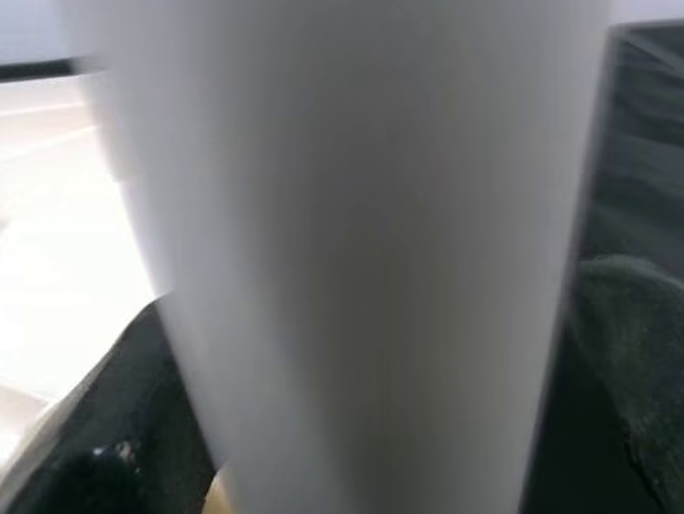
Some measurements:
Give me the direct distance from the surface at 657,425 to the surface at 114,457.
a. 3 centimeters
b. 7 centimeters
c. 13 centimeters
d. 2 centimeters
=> b
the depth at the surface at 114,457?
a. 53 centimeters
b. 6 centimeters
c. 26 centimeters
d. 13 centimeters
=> b
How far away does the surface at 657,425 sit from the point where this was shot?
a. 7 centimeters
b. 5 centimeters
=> a
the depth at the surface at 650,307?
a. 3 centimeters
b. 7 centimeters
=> b
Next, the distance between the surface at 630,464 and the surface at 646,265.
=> 3 centimeters
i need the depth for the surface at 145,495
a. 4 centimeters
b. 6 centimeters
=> b
